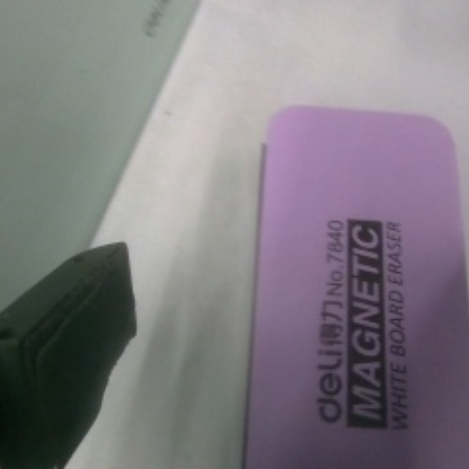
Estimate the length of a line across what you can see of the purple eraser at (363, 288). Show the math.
Physical size: about 5.0 cm
Edges: (256, 288), (466, 288)
Size in the image = 466 - 256 = 210 px
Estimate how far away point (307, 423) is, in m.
0.089
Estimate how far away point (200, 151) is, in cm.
13.8
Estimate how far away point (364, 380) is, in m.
0.092
